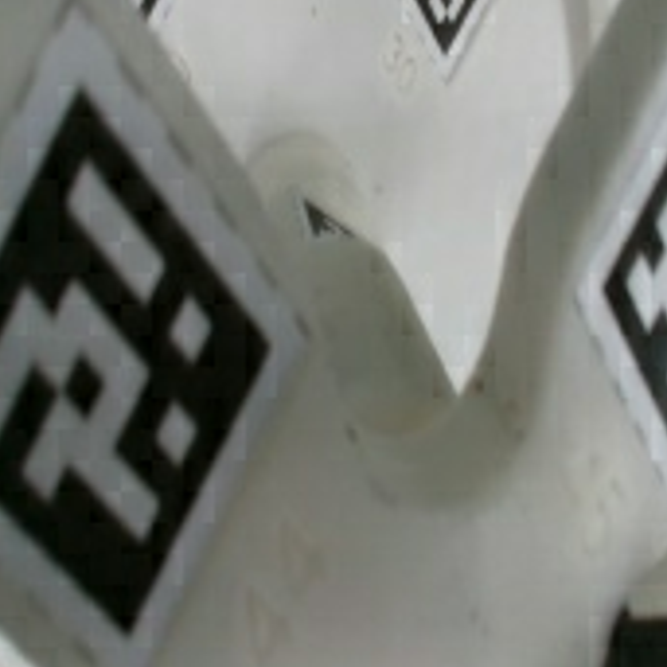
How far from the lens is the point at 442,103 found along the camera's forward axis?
7.05 inches

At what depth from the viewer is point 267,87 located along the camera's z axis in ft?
0.544

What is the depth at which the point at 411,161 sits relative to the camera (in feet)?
0.596

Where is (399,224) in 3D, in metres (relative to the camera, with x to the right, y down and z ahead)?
(0.020, -0.019, 0.185)

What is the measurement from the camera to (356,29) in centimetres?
17.1

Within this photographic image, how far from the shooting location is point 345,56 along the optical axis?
0.563ft

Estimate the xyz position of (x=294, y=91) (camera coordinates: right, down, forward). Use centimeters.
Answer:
(-1.1, -3.7, 16.9)

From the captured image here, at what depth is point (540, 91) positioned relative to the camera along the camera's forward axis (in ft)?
0.598

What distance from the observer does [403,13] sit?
0.172 meters

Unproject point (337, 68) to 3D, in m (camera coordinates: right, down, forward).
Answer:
(0.001, -0.042, 0.172)

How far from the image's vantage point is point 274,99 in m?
0.167

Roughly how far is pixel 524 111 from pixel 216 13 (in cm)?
9.1

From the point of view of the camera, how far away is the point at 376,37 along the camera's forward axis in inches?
6.77

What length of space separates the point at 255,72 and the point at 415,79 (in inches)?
1.80
